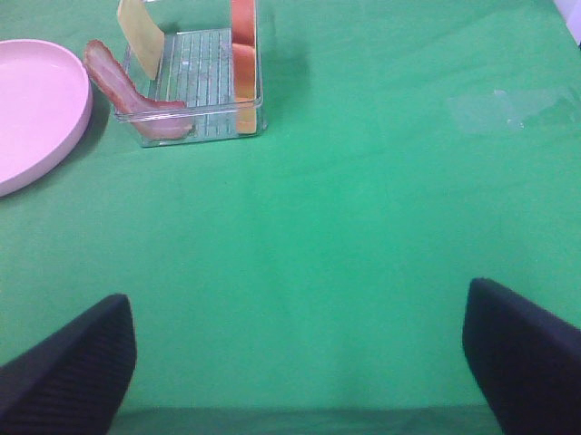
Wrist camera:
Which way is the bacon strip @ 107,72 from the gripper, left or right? Left.
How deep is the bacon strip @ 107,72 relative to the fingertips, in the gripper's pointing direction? 12.0in.
